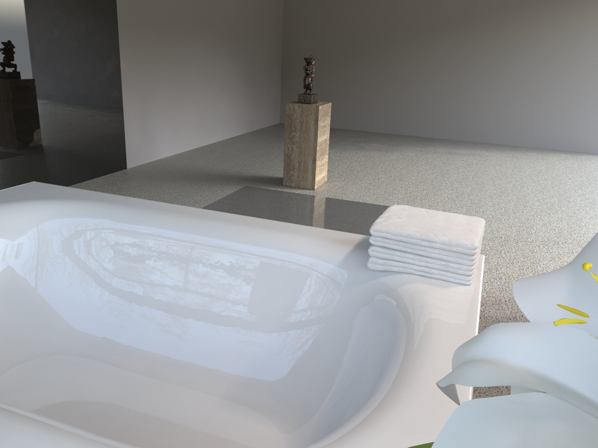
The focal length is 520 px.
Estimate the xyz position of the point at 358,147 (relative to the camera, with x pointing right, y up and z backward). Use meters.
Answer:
(0.72, 0.88, -6.33)

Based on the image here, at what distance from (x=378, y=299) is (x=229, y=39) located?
5.32 m

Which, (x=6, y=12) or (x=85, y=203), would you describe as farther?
(x=6, y=12)

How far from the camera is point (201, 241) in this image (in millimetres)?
1886

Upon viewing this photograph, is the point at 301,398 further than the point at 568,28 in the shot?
No

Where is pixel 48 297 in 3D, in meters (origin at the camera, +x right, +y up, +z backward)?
(-0.96, -0.30, -1.99)

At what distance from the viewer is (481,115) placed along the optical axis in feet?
22.9

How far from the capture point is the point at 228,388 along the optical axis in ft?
5.67

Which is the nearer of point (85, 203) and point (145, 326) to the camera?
point (145, 326)

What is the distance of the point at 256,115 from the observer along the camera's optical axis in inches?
284

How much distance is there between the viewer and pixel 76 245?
203 cm

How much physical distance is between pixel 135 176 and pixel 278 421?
133 inches

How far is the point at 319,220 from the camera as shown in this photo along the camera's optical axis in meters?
3.58

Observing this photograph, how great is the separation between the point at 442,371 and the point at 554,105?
6557mm

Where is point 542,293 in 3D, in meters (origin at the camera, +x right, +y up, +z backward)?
(0.14, -0.04, -0.29)

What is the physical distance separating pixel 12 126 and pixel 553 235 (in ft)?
12.3

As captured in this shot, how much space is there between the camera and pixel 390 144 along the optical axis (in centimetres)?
659

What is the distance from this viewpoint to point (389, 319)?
4.73 ft

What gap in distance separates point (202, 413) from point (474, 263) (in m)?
0.95

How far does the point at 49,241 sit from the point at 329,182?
289cm

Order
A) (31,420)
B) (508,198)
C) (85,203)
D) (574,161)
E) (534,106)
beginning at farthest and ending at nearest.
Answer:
1. (534,106)
2. (574,161)
3. (508,198)
4. (85,203)
5. (31,420)

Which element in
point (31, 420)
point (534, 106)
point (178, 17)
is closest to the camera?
point (31, 420)

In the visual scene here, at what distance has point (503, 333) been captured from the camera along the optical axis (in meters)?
0.27
